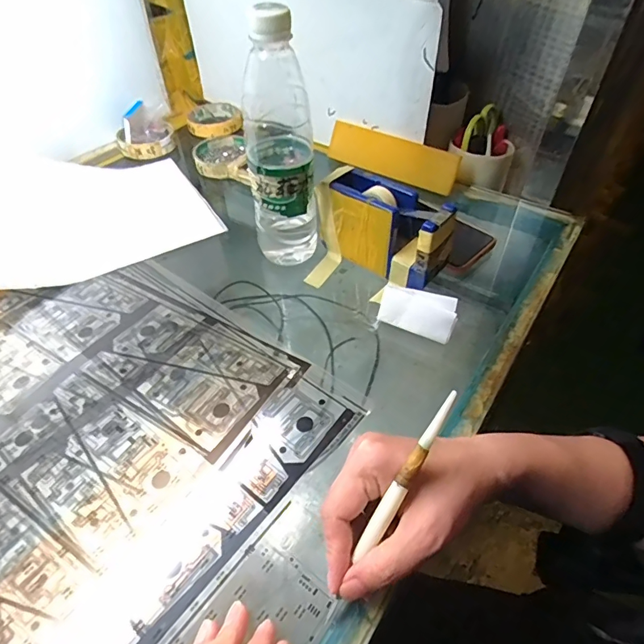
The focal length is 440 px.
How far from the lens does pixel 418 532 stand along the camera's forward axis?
0.243 meters

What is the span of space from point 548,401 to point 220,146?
1439 mm

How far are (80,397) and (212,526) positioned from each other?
16.6 centimetres

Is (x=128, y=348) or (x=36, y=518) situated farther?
(x=128, y=348)

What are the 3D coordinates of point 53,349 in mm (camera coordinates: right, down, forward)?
(-247, 25, 408)

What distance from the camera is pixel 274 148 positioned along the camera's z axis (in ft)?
1.472

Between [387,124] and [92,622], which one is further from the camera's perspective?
[387,124]

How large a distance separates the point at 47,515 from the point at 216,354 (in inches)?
6.58

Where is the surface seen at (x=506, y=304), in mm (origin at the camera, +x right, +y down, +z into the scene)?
(275, -26, 662)

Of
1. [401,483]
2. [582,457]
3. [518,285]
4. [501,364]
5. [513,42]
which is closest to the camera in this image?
[401,483]

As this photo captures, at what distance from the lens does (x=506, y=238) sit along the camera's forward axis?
1.952ft

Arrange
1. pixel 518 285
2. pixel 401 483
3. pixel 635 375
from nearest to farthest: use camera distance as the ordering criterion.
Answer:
1. pixel 401 483
2. pixel 518 285
3. pixel 635 375

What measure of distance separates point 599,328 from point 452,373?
109.9cm

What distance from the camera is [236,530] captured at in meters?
0.293

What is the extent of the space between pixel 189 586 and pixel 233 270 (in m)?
0.848

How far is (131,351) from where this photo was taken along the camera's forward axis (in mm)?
403

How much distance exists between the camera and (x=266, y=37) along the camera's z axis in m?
0.336

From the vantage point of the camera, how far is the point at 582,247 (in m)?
1.197

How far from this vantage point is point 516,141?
2.048 ft

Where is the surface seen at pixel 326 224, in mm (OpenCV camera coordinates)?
(5, -103, 471)

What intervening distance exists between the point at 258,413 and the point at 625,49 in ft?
2.157

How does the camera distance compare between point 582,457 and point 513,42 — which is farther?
point 513,42

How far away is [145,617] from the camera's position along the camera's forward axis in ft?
0.858
